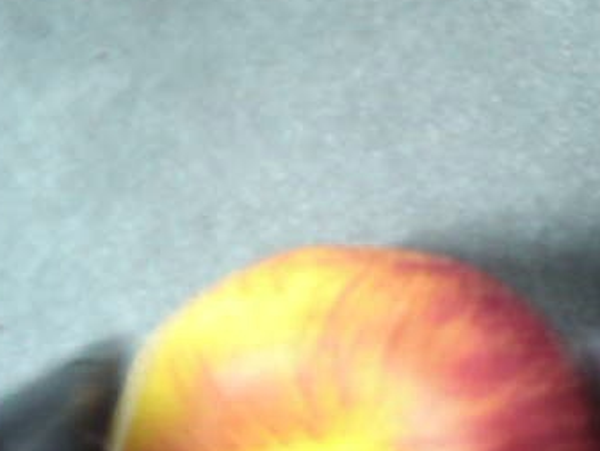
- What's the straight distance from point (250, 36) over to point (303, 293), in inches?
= 3.6
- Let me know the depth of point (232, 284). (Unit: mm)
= 105
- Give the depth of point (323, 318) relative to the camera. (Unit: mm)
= 96
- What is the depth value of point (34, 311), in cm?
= 17.3
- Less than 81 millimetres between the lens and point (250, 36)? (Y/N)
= N
